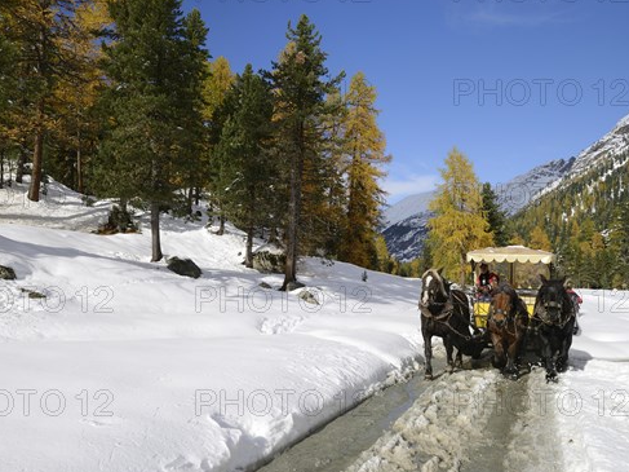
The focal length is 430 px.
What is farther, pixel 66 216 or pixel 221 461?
pixel 66 216

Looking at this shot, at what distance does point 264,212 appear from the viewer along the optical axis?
73.8 feet

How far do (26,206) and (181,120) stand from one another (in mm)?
10179

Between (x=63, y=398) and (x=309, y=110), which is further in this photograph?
(x=309, y=110)

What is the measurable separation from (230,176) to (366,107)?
11.7 m

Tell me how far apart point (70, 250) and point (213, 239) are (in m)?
10.3

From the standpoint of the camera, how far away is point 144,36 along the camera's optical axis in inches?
707

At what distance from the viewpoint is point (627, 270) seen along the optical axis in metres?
58.1

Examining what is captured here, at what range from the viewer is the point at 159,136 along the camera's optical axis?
18255 mm

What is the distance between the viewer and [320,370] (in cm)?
914

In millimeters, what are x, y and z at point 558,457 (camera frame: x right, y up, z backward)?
(3265, -2950, -5755)

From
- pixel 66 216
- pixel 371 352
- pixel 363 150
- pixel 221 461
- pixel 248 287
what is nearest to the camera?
pixel 221 461

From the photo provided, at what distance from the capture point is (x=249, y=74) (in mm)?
23874

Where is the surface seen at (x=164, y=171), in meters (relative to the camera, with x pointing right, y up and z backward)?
(-6.66, 2.88, -19.33)

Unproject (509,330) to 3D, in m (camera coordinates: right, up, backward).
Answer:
(4.37, -2.11, -9.64)

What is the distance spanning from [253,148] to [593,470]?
2017 cm

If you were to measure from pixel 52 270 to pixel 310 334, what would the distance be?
28.4ft

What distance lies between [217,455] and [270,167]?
18.0m

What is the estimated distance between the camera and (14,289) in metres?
12.3

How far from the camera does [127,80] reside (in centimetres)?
2064

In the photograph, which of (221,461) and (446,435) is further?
(446,435)

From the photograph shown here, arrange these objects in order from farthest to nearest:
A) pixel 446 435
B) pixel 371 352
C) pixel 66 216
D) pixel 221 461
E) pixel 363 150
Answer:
pixel 363 150 > pixel 66 216 > pixel 371 352 > pixel 446 435 > pixel 221 461

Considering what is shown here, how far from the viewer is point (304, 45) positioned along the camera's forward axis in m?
19.5
